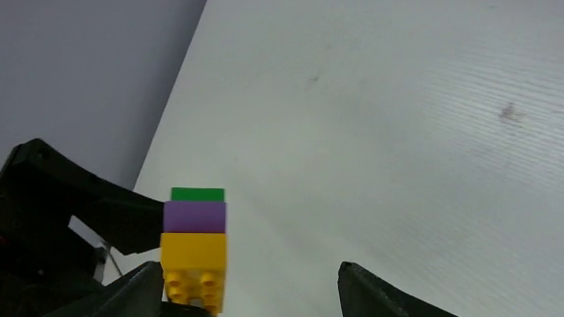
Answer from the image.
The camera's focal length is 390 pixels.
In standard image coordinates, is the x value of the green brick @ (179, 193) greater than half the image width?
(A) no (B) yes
(A) no
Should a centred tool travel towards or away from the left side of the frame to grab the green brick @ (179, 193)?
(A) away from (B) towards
(B) towards
